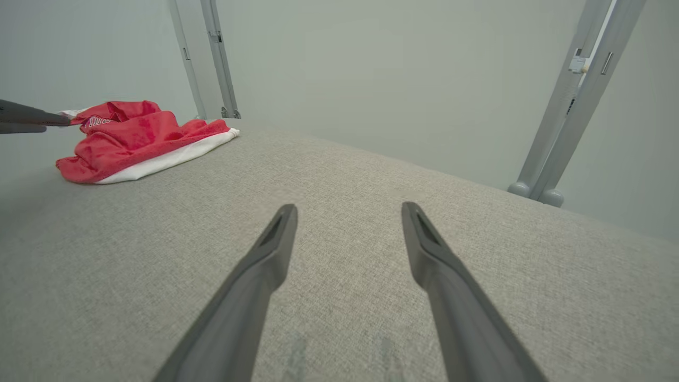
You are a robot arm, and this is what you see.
- Could you work out the distance between the surface at (223, 100) and the surface at (266, 343)? Give it in m.
- 1.062 m
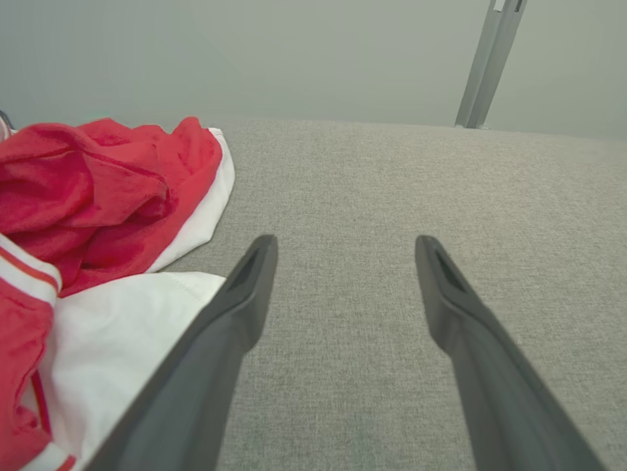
- Could you work out the distance between the garment at (25, 231) and the surface at (460, 120)? Give it in m.
- 0.778 m
